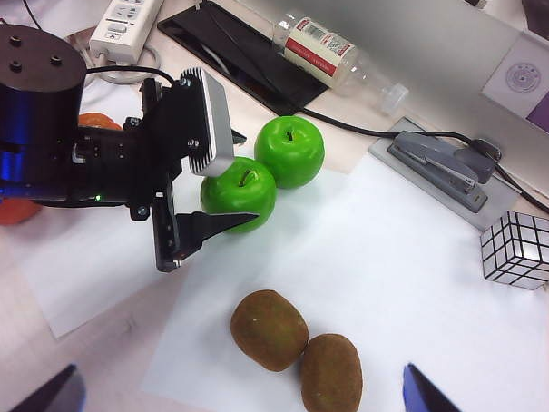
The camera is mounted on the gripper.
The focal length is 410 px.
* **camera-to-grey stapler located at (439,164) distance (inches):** 19.9
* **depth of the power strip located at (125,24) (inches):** 22.3
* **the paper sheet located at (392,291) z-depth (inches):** 17.3
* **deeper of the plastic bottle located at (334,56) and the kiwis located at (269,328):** plastic bottle
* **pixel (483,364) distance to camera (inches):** 16.1
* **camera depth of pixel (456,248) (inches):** 18.9
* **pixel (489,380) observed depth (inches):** 15.8
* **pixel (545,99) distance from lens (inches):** 18.0
